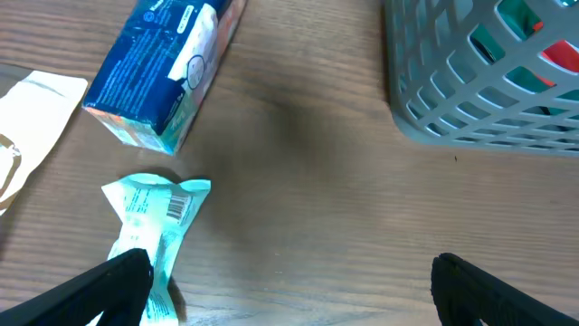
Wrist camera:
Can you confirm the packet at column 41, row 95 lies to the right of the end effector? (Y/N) N
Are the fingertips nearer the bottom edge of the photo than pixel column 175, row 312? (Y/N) N
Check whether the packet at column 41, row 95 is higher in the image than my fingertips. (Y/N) Y
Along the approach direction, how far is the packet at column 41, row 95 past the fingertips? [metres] approximately 0.178 m
